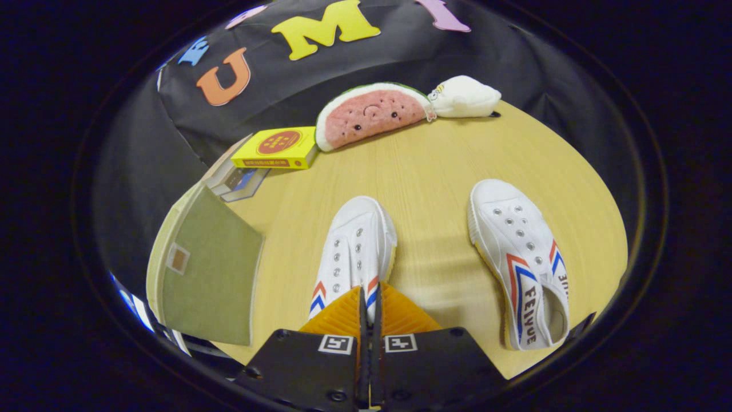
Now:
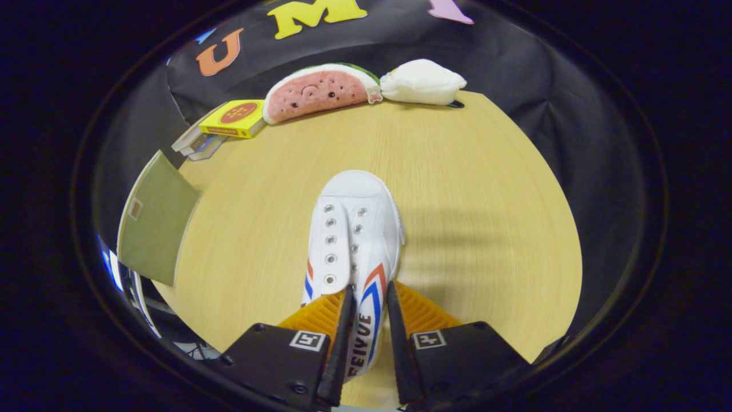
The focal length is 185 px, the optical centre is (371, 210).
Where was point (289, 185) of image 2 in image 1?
[409, 205]
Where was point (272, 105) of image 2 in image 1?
[330, 128]
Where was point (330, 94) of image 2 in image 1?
[393, 114]
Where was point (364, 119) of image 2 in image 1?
[435, 136]
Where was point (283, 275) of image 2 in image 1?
[463, 291]
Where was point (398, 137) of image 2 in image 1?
[481, 149]
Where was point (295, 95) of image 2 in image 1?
[357, 116]
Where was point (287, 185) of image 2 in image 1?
[407, 205]
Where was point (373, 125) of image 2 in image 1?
[449, 141]
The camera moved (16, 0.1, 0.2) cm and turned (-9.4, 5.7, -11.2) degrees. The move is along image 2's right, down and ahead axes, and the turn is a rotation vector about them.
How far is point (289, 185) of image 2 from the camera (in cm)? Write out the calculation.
In image 1: (409, 205)
Lens distortion: too large to triangulate
Depth ~ 26.3 cm
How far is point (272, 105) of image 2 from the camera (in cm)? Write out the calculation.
In image 1: (330, 128)
Lens distortion: too large to triangulate
Depth ~ 32.4 cm
